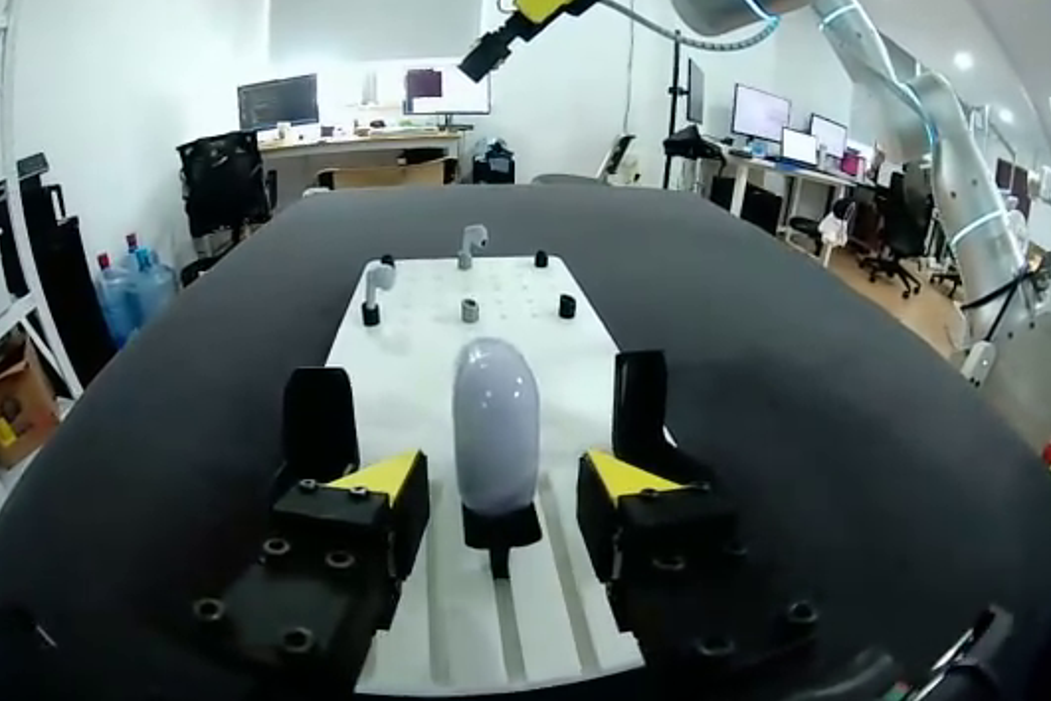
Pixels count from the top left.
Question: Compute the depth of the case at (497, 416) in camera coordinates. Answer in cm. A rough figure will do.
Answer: 10 cm

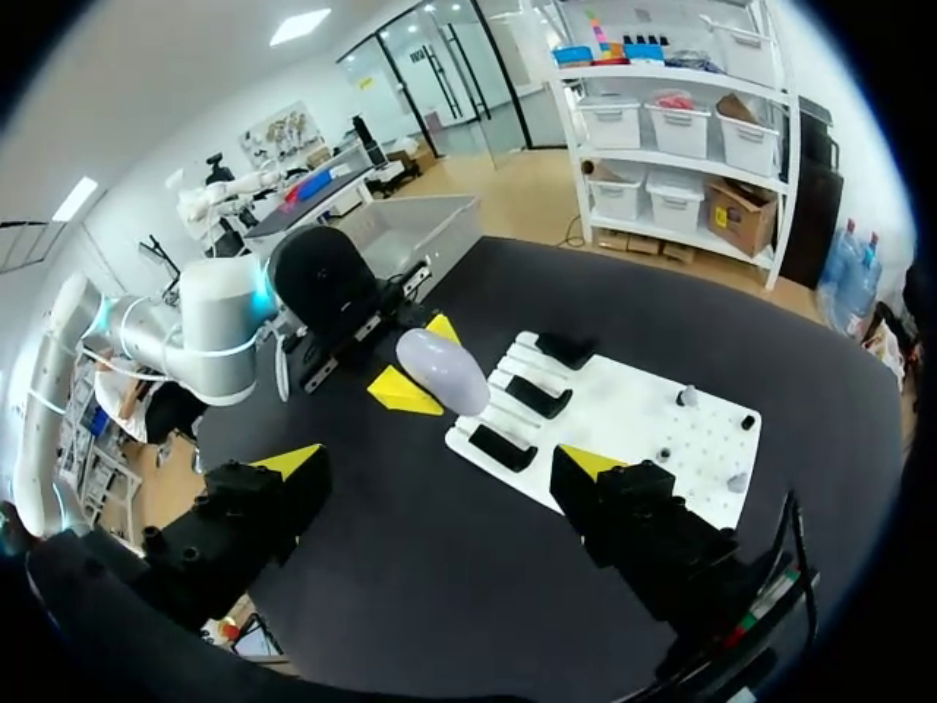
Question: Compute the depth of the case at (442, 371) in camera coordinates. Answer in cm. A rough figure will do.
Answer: 15 cm

